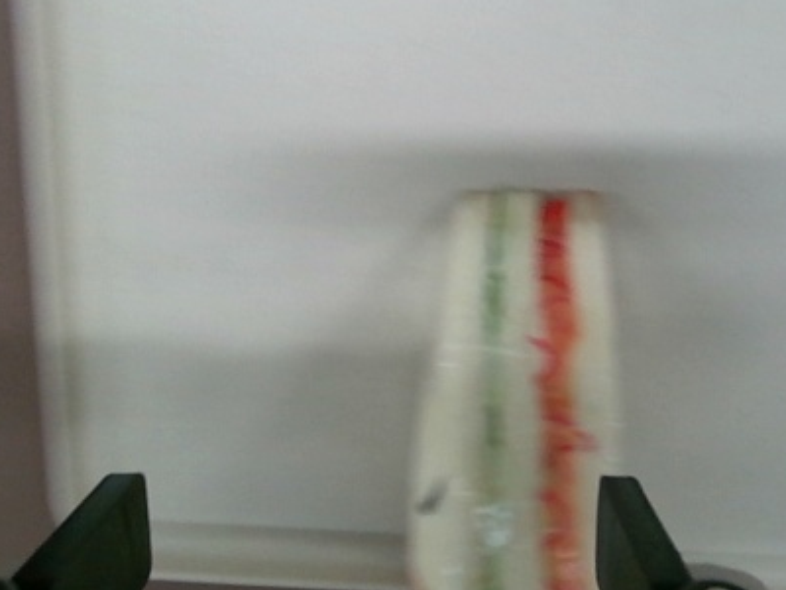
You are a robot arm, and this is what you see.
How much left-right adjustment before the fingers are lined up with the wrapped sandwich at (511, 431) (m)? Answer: Probably 0.033 m right.
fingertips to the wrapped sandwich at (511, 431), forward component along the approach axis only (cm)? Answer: About 4.6 cm.
